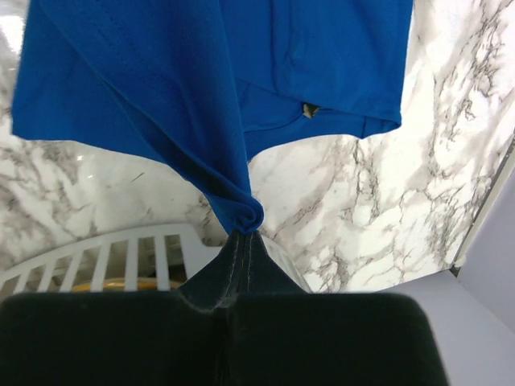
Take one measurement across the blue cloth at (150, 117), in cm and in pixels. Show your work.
True size ≈ 30.8 cm
Endpoints: (13, 117), (400, 117)
Size in pixels = 400 − 13 = 387 px
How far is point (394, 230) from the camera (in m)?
0.43
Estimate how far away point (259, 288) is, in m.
0.08
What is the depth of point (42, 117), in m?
0.21
